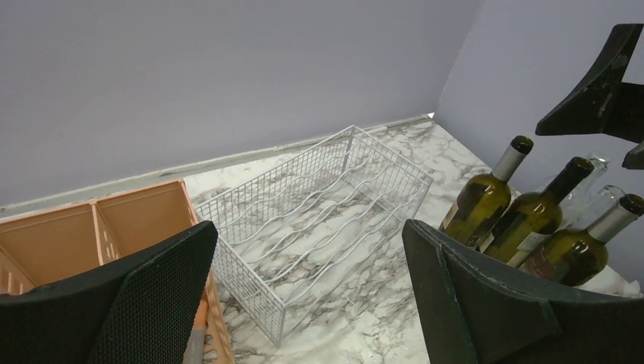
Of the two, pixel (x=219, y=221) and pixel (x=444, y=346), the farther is pixel (x=219, y=221).
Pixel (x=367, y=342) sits 20.6 in from the camera.
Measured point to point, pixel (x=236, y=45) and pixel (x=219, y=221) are 13.4 in apart.
